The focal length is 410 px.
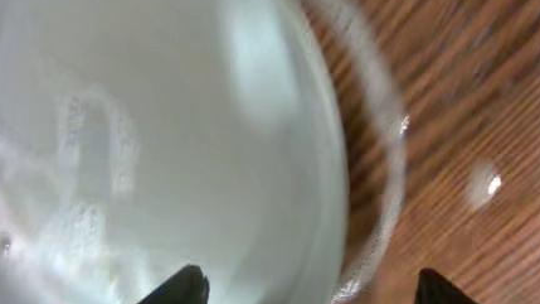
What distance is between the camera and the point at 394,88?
0.10 meters

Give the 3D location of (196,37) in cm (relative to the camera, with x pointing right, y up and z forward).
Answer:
(-1.9, 3.0, 10.7)

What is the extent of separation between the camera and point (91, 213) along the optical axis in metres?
0.13

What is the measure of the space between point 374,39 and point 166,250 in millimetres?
85

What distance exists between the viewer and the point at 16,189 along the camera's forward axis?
14.4 cm

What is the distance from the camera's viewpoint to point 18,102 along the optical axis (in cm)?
13.2

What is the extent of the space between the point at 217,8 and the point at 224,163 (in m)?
0.04

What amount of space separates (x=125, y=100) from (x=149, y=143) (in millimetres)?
14

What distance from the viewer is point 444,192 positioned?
0.344 feet

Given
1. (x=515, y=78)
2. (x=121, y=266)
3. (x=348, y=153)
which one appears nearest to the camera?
(x=515, y=78)

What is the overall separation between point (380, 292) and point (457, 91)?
0.06 metres

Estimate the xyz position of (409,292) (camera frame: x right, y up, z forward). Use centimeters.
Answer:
(4.1, -4.0, 11.6)

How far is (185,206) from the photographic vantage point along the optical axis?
120 mm

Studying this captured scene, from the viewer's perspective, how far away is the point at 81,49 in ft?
0.39

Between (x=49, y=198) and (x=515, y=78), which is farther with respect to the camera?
(x=49, y=198)

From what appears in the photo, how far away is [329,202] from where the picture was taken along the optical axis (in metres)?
0.11

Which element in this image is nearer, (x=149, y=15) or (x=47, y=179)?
(x=149, y=15)
